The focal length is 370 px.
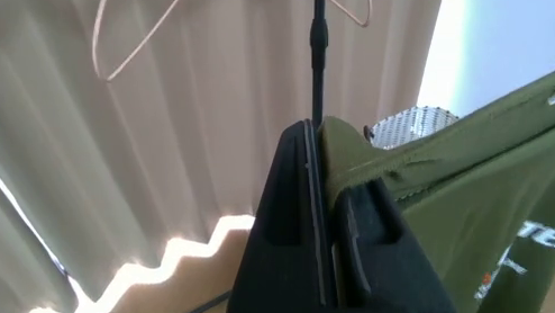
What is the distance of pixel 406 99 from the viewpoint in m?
1.45

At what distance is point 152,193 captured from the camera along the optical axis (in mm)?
1066

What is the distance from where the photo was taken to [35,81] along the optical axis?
2.504 ft

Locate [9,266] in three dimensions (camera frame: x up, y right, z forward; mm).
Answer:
(-285, -697, 977)

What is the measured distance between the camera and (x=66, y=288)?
1.08 metres

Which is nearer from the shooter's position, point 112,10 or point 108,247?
point 112,10

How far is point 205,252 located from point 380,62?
89.3 centimetres

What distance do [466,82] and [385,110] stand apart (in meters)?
0.30

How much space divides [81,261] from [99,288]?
13.5 centimetres

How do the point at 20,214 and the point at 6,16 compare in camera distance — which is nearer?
the point at 6,16

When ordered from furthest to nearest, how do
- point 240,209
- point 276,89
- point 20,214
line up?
point 240,209 → point 276,89 → point 20,214

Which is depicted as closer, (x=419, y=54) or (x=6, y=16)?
(x=6, y=16)

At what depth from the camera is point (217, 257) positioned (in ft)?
4.14

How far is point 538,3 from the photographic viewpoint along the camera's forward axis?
101.9cm

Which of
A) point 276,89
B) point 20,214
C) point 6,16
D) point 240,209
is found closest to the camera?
point 6,16

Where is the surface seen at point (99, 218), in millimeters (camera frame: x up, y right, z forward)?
(-171, -489, 1024)

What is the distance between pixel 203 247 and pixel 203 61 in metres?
0.65

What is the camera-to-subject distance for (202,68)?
938 millimetres

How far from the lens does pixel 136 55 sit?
0.83m

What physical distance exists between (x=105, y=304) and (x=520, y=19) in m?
1.54

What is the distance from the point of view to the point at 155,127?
94.8cm

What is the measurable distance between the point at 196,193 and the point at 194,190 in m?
0.01

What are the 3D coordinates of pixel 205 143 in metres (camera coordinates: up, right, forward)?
(0.039, -0.208, 1.068)
